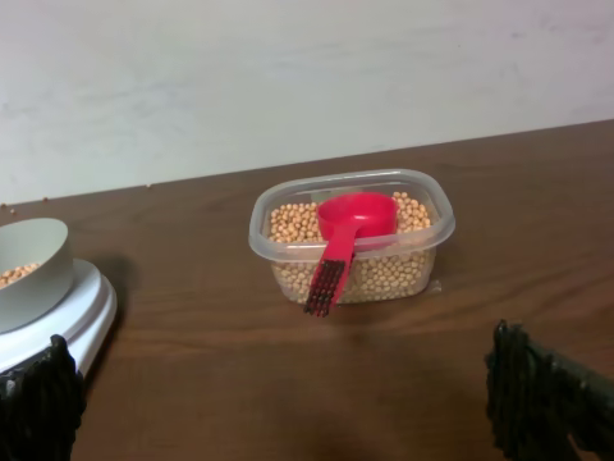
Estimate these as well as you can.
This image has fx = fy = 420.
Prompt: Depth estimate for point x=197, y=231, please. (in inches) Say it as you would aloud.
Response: Nineteen inches.

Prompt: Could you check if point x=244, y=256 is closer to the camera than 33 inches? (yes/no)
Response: Yes.

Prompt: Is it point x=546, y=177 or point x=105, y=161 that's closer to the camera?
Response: Point x=546, y=177.

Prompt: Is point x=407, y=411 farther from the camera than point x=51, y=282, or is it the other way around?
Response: Point x=51, y=282.

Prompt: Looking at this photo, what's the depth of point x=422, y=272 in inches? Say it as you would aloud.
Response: Thirteen inches.

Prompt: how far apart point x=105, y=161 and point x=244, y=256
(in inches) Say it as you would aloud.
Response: Thirteen inches.

